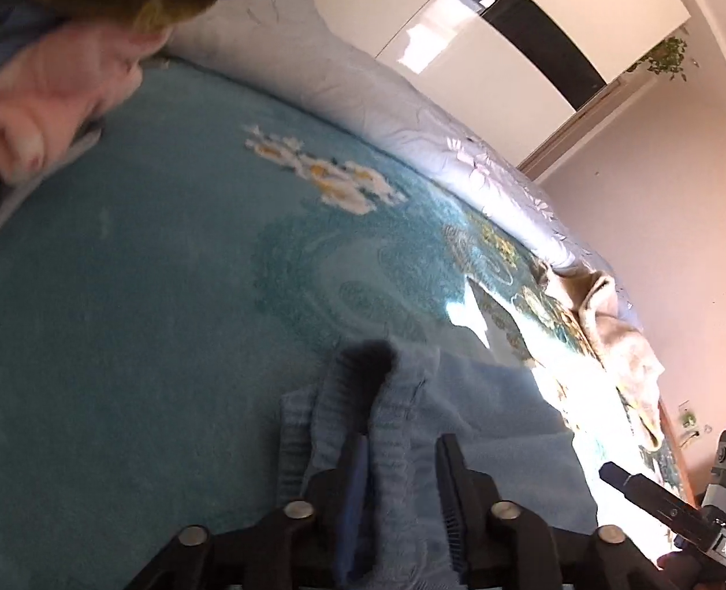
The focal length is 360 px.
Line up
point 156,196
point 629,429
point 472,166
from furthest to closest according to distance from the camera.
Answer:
point 472,166, point 629,429, point 156,196

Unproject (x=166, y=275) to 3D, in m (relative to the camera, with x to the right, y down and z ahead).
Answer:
(-0.121, -0.016, 0.195)

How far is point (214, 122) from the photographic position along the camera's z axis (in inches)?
13.89

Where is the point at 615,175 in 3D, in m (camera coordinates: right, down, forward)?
(2.125, -1.140, 2.380)

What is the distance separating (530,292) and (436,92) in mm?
1488

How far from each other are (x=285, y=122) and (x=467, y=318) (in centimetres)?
35.9

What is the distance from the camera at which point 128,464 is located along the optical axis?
0.117 meters

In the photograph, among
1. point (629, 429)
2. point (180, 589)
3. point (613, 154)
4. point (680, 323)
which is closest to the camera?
point (180, 589)

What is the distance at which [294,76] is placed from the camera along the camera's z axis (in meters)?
0.477

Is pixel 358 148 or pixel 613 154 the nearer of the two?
pixel 358 148

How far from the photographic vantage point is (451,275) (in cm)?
40.9

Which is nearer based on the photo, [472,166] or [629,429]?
[629,429]

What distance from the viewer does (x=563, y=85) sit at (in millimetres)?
1487

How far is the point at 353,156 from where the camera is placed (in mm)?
491

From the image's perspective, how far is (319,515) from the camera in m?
0.070

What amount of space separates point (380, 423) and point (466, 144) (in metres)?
0.845

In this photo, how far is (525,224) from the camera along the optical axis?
0.680 meters

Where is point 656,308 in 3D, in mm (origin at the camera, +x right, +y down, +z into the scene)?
(1899, 6, 1735)

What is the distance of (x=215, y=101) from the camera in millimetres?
386

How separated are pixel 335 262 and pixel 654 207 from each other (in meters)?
2.838

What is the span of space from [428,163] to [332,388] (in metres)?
0.512

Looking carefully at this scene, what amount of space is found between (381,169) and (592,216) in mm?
2780

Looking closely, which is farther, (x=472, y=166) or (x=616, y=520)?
(x=472, y=166)
